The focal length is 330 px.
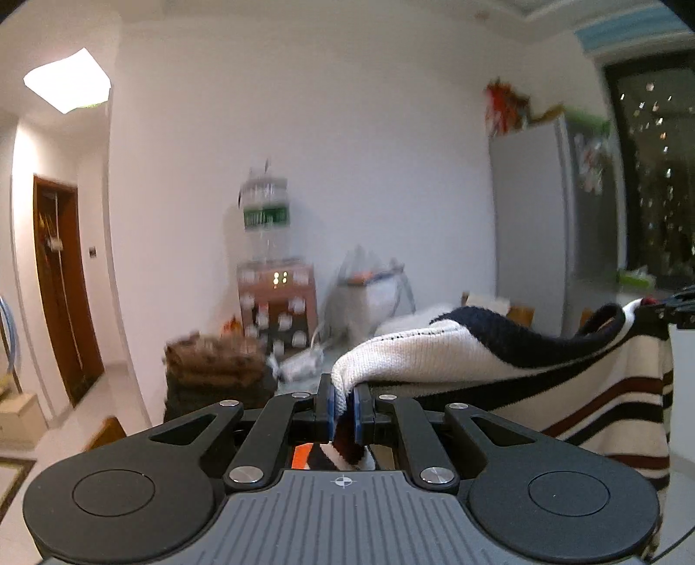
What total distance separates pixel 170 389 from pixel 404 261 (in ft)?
3.83

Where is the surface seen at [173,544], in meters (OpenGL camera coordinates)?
(-0.028, -0.039, -0.036)

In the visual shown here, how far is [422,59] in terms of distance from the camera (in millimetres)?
1316

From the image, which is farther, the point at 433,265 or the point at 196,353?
the point at 433,265

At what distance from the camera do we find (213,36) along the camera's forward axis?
1.01m

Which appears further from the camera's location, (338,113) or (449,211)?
(449,211)

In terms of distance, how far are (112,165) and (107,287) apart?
249.1 cm

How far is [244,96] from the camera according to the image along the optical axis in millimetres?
1134

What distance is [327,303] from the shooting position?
4.555 ft

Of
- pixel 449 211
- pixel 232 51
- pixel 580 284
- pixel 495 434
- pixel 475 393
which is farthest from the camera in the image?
pixel 449 211

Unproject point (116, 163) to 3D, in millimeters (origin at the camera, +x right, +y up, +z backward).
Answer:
(-956, 585, -1033)

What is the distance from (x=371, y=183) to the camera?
137.6cm

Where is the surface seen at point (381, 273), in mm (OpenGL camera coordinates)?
(126, 98, -1097)

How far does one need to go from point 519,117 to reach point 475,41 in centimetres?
56.3

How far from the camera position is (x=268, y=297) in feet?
3.63

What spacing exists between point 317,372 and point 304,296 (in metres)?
0.27

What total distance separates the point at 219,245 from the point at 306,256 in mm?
366

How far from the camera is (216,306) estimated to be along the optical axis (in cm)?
127.3

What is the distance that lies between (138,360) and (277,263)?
2.529ft

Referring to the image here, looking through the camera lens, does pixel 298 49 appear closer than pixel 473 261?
Yes

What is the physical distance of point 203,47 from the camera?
1013 mm

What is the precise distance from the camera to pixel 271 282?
3.613 feet

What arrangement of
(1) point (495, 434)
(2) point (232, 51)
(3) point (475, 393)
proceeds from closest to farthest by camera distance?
1. (1) point (495, 434)
2. (3) point (475, 393)
3. (2) point (232, 51)
